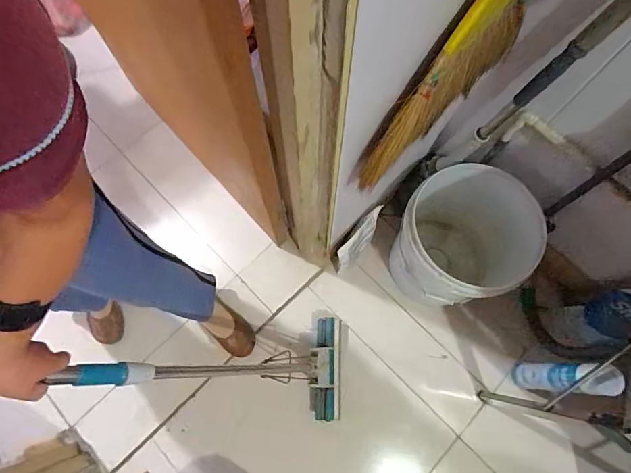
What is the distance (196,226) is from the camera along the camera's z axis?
1.20m

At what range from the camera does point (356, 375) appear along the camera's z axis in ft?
3.64

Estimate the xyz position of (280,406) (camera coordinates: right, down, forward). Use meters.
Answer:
(-0.100, 0.478, 1.085)

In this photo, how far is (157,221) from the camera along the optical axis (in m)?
1.19

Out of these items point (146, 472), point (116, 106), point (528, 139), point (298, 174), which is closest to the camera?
point (298, 174)

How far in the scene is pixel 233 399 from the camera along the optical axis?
3.560ft

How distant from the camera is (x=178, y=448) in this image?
3.435 feet

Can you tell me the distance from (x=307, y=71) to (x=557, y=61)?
0.51 m

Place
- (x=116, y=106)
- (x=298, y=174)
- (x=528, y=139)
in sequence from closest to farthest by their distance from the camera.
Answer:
(x=298, y=174) < (x=528, y=139) < (x=116, y=106)

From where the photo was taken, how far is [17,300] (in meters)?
0.37

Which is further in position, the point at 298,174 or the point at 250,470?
the point at 250,470

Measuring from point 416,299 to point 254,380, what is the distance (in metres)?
0.53

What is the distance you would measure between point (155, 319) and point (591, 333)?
119.6 centimetres

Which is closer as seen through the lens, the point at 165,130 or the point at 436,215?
the point at 436,215

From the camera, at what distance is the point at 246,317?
1.15 metres

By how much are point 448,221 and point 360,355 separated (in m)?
0.46

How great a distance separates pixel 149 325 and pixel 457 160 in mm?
955

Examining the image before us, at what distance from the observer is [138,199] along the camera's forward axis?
1.20 m

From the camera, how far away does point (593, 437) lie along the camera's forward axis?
102.4 centimetres

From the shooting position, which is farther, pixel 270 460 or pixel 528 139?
pixel 270 460

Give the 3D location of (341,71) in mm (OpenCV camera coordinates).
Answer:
(30, -188, 439)

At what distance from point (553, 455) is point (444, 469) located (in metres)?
0.29

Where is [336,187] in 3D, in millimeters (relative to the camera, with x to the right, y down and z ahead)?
(41, -94, 736)
